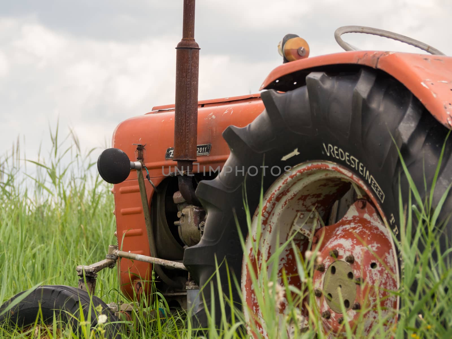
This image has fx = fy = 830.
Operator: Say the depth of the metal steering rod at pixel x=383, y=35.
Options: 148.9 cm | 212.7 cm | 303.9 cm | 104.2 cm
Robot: 303.9 cm
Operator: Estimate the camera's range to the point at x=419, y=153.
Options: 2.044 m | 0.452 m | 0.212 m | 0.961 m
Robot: 2.044 m
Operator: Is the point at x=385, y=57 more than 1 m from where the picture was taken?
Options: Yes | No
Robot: Yes
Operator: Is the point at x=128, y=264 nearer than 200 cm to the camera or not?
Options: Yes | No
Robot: No
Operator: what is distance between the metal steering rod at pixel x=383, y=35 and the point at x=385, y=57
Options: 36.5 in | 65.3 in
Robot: 36.5 in
